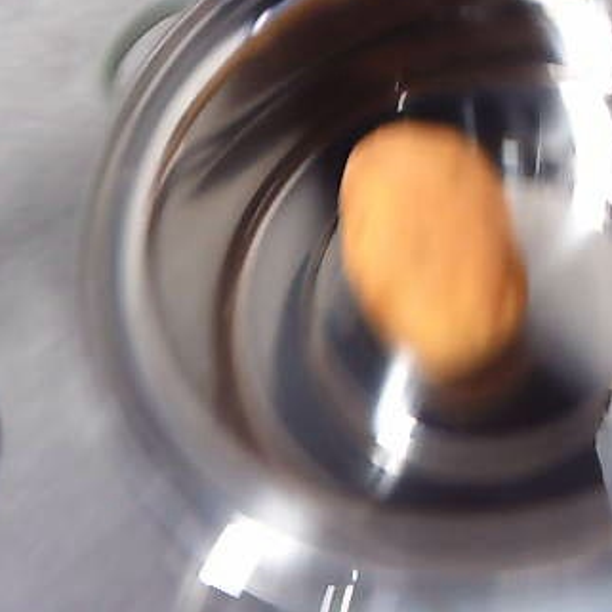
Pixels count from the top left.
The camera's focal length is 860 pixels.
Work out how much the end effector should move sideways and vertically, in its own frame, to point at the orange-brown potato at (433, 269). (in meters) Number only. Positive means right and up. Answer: [0.042, -0.033]
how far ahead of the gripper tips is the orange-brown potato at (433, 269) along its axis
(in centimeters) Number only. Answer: 13.6
